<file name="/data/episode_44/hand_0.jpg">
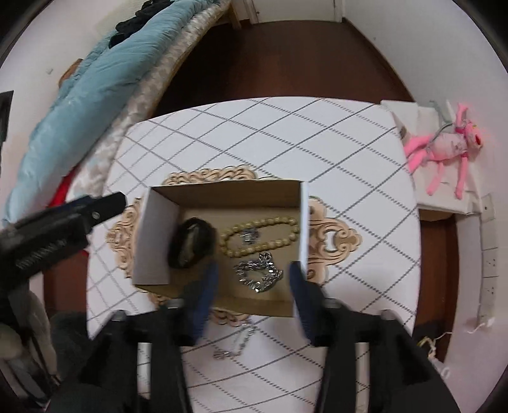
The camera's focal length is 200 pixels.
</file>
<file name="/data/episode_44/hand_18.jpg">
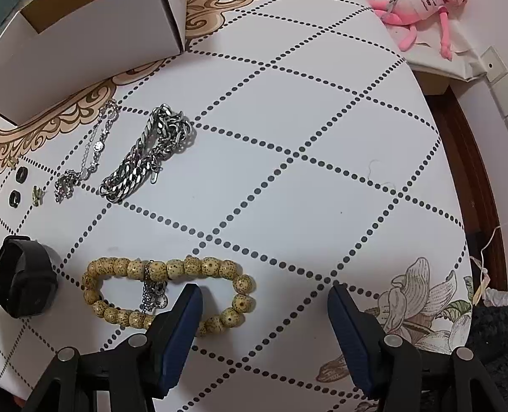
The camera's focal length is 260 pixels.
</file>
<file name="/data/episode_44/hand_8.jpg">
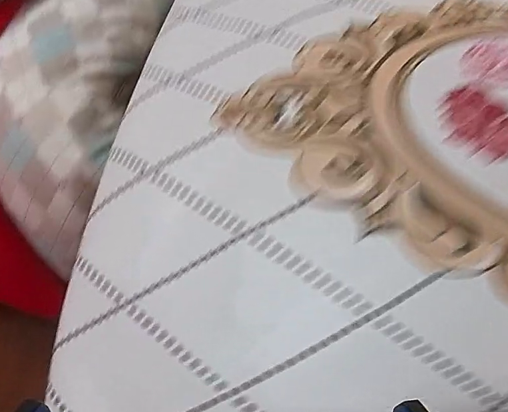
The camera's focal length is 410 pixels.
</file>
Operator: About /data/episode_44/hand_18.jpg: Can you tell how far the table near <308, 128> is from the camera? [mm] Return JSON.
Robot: {"result_mm": 138}
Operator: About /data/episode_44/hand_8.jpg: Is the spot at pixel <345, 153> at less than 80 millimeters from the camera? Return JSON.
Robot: {"result": false}
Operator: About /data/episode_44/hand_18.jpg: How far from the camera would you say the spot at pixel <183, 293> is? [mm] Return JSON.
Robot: {"result_mm": 104}
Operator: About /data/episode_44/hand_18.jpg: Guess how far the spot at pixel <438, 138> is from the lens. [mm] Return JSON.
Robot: {"result_mm": 135}
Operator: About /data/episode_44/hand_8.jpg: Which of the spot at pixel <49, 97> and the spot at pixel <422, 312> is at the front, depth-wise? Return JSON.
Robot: {"result": "spot at pixel <422, 312>"}
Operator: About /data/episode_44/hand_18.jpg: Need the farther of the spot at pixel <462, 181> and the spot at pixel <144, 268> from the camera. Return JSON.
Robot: {"result": "spot at pixel <462, 181>"}
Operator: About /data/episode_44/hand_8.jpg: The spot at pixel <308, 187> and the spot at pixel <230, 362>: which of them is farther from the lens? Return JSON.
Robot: {"result": "spot at pixel <308, 187>"}
